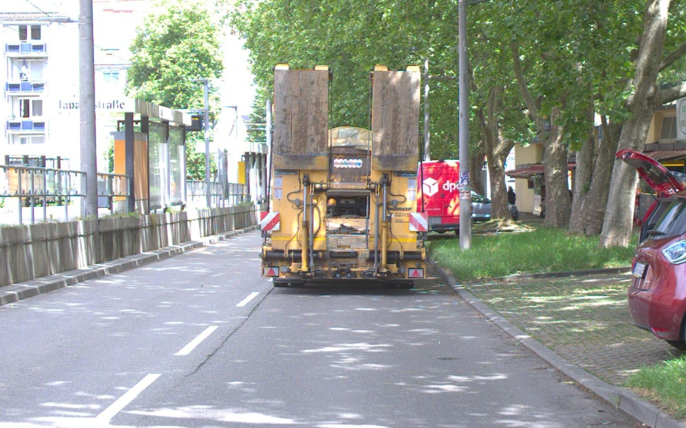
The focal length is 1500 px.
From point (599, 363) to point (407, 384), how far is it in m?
2.26

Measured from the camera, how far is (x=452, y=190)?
48.5 meters

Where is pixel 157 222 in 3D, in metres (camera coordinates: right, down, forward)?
(-4.27, 0.19, 34.62)

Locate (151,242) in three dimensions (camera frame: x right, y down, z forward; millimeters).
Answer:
(-4321, 642, 34022)

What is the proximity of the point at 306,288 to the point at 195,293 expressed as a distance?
2.37m

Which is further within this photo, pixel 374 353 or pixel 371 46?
pixel 371 46

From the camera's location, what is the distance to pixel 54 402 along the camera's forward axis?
11.1 m

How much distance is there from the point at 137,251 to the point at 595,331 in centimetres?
1710

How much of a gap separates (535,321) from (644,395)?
736 centimetres

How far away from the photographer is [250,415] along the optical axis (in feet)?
35.1

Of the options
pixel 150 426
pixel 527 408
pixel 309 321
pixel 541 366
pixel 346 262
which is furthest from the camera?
pixel 346 262

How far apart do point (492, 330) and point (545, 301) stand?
391cm

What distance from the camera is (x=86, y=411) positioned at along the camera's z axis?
1068cm

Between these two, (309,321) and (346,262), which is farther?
(346,262)

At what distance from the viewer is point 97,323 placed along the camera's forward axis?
1756 cm

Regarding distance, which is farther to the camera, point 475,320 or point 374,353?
point 475,320

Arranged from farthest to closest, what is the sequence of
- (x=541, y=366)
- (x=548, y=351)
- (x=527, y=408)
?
(x=548, y=351)
(x=541, y=366)
(x=527, y=408)

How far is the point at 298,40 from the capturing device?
191 ft

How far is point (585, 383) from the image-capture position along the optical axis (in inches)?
492

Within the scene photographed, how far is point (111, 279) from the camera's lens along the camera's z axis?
2571 centimetres

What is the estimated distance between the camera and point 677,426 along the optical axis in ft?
31.6

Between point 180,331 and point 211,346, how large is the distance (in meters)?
1.54

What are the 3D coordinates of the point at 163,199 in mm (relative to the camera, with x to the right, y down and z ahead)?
(-4354, -354, 36554)
